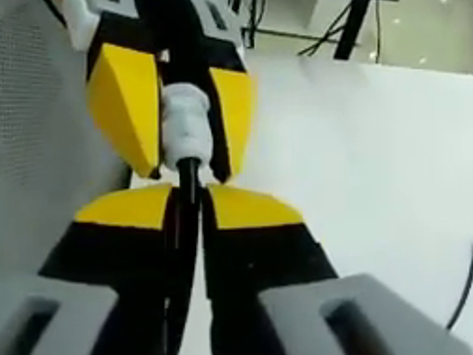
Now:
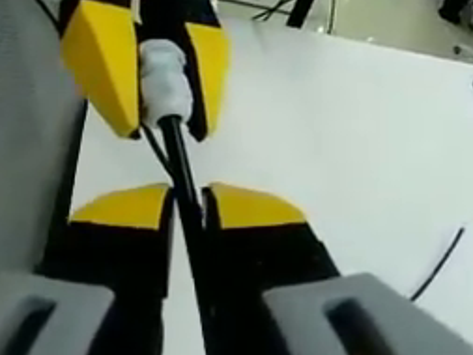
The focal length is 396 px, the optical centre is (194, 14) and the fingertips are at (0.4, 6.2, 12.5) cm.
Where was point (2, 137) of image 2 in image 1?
[50, 176]
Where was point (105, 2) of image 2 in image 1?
[129, 49]
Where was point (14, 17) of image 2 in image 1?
[57, 61]
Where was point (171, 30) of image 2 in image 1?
[195, 75]
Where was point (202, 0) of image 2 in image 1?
[227, 47]
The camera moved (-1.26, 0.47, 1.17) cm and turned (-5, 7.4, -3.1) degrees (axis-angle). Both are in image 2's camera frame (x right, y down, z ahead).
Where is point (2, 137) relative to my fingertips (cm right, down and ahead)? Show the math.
In image 1: (50, 176)
Lens distortion: too large to triangulate
Depth by eye ≈ 27.3 cm
Right of the camera ≈ -15.0 cm
Down from the camera ≈ 9.7 cm
From the fingertips = (right, down, depth) - fingertips = (-15.0, 9.7, 27.3) - (0.4, 6.2, 12.5) = (-15.4, 3.5, 14.8) cm
Is that point where the fingertips would close? no
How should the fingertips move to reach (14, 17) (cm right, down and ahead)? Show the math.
In image 1: (57, 61)
Lens distortion: too large to triangulate
Depth by eye ≈ 30.7 cm
Right of the camera ≈ -15.1 cm
Down from the camera ≈ 0.3 cm
From the fingertips = (right, down, depth) - fingertips = (-15.1, 0.3, 30.7) - (0.4, 6.2, 12.5) = (-15.5, -5.9, 18.2) cm
Is that point where the fingertips would close? no
